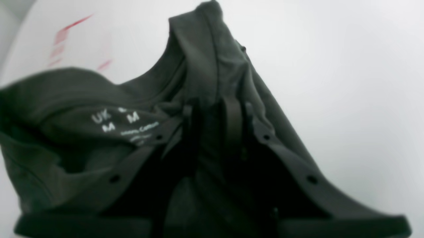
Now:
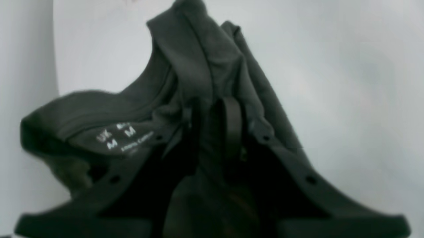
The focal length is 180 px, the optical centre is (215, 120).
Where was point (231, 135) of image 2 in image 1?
moved
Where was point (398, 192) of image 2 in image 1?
out of view
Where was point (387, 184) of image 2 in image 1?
out of view
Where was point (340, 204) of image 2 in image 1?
on the gripper
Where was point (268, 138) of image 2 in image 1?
on the gripper
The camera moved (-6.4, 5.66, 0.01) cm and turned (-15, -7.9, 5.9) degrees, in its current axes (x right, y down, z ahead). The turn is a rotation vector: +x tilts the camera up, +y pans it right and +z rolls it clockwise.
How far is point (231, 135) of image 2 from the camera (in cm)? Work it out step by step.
Same point in image 1: it moved, so can't triangulate
Estimated depth ≈ 9.0 cm
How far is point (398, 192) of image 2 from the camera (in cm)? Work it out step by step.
Same point in image 1: out of view, so can't triangulate
Estimated depth ≈ 8.9 cm
